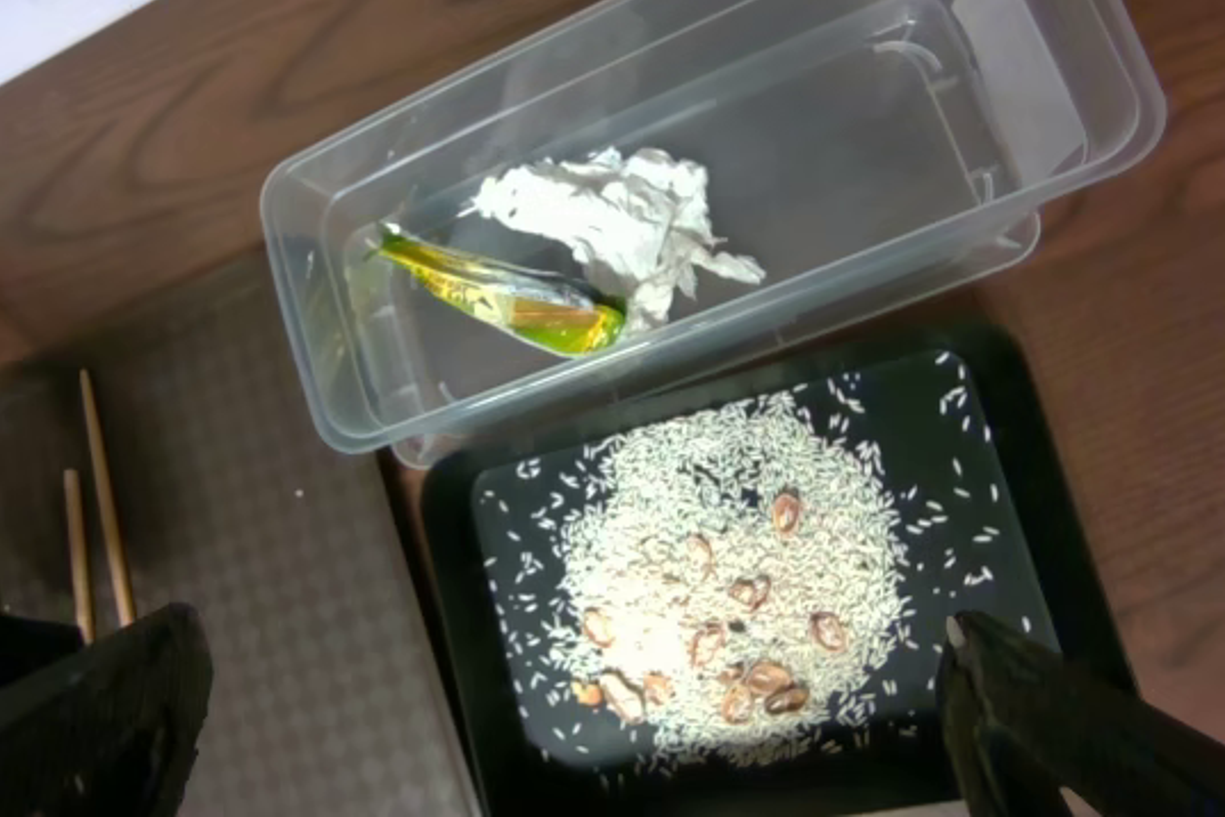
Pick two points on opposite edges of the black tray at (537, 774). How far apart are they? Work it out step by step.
Real size ≈ 29.3 cm
Opposite edges: (454, 692), (1075, 522)
Size in the image = √((1075 - 454)² + (692 - 522)²) = 644 px
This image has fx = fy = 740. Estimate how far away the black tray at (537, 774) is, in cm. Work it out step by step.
Depth = focal length · real size / size in the image = 740 · 29.3 / 644 = 33.7 cm
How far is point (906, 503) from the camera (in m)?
0.334
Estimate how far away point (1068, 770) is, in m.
0.074
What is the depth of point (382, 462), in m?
0.404
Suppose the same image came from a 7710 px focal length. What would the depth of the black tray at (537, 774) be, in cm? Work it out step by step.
Depth = focal length · real size / size in the image = 7710 · 29.3 / 644 = 350.8 cm
